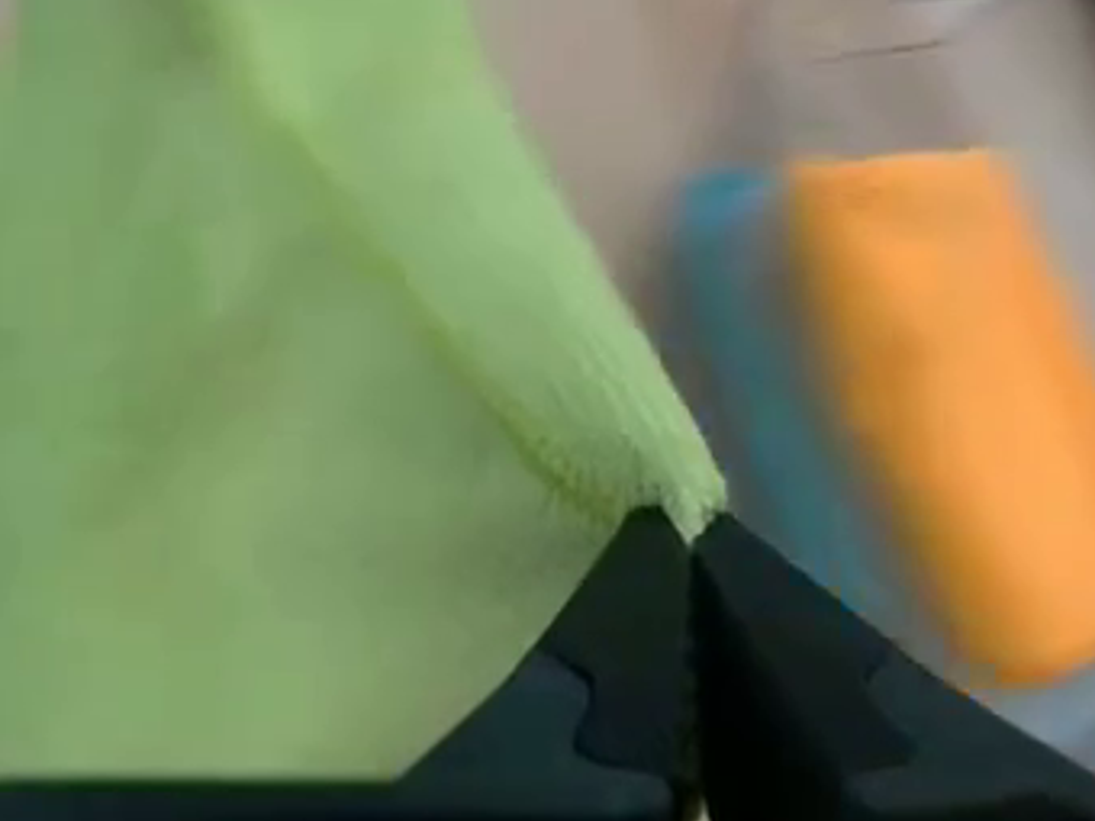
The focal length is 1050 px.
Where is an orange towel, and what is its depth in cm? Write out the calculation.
Location: (980, 413)
Opposite edges: (865, 163), (1091, 661)
Span in the image = sqrt((1091 - 865)^2 + (661 - 163)^2) = 547 px
True span: about 15.2 cm
Distance from the camera = focal length * true span / span in the image = 1050 * 15.2 / 547 = 29.2 cm
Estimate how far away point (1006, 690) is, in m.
0.284
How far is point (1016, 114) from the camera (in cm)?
46.9
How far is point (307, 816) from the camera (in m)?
0.034
